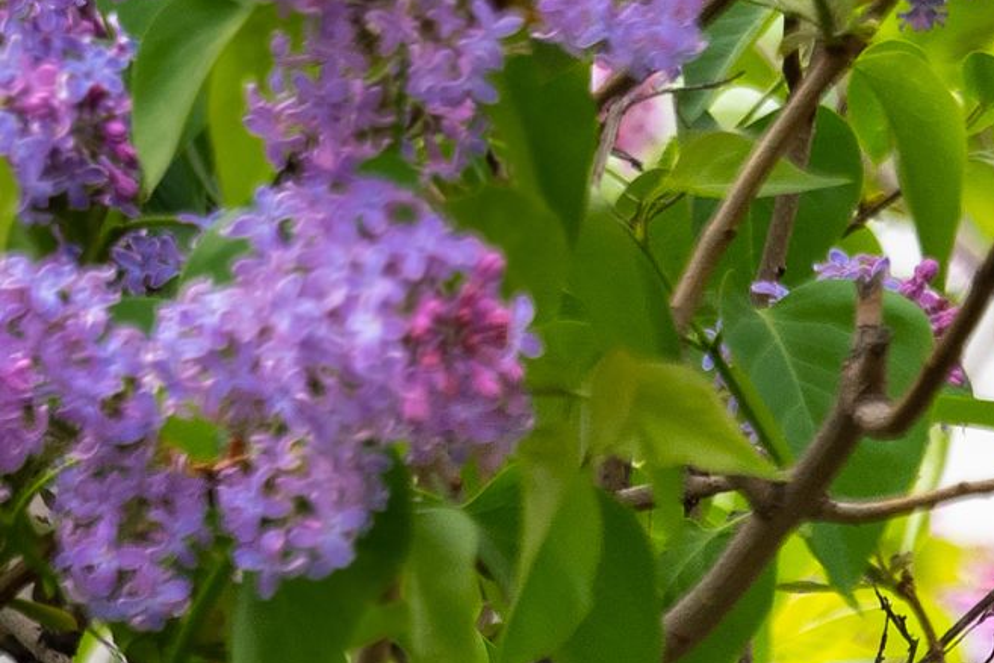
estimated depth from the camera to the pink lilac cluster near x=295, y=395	68.0 cm
